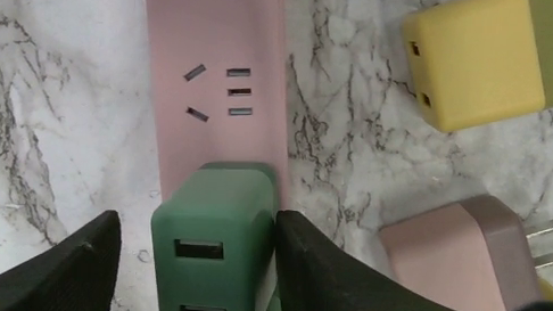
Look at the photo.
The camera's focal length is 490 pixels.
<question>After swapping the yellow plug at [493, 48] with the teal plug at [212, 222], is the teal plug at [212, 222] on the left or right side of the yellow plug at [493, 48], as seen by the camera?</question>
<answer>right</answer>
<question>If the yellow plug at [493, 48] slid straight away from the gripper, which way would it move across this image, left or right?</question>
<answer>right</answer>
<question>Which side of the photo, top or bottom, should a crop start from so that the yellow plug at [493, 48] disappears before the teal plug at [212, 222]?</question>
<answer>top</answer>
